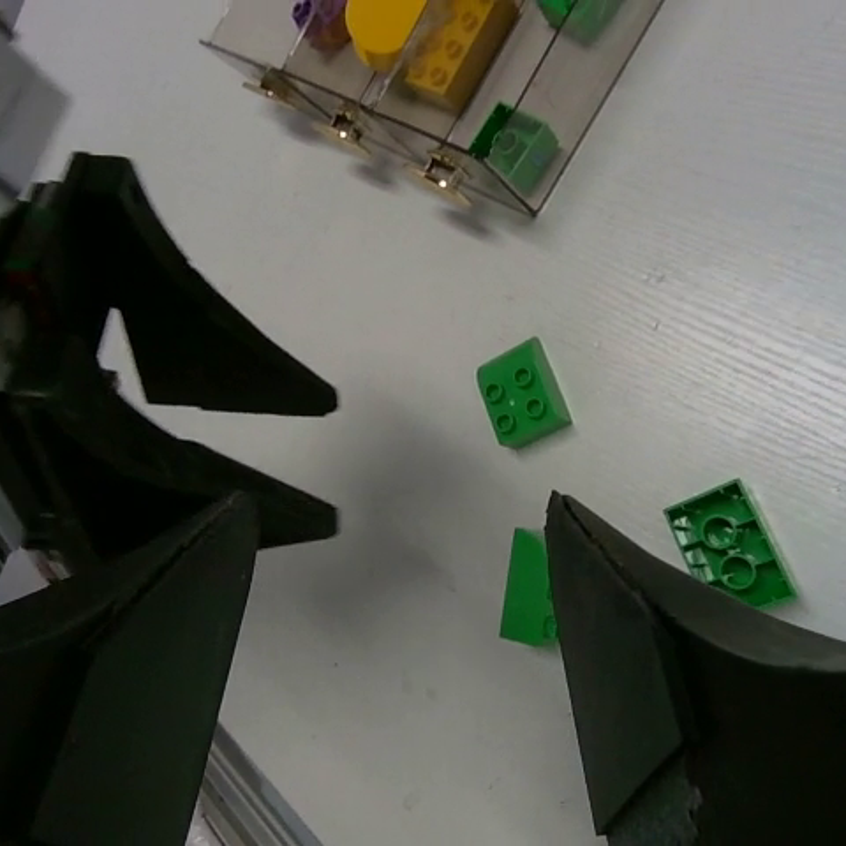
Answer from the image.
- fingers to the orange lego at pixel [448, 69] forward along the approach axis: 305 mm
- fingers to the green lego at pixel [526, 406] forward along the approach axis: 128 mm
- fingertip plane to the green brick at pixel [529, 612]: 43 mm
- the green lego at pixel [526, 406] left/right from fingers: right by 49 mm
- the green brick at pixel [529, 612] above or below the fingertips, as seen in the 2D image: below
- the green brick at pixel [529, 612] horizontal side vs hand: right
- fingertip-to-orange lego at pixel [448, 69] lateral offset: right by 14 mm
